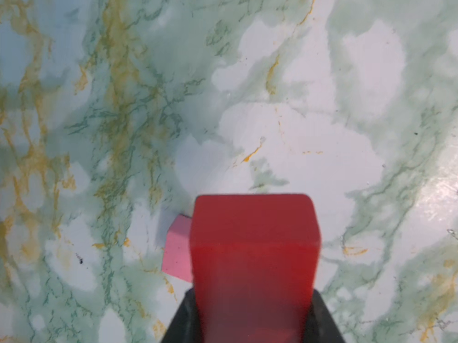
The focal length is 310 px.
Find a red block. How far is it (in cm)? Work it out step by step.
Position in the image: (255, 240)
Edge pixels: (193, 285), (312, 283)
Apparent size = √((312 - 193)² + (285 - 283)²) = 119 px
True size ≈ 3.0 cm
Distance = focal length × true size / apparent size = 310 × 3.0 / 119 = 7.8 cm
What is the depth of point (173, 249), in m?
0.167
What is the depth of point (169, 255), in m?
0.168
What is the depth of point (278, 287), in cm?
7.8
